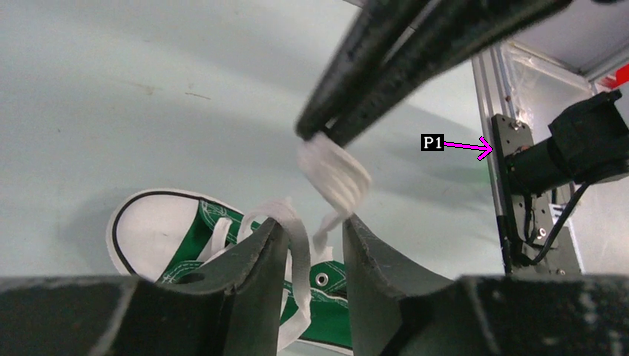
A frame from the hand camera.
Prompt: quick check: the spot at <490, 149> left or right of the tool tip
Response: right

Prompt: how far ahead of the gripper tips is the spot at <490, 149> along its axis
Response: about 24.2 centimetres

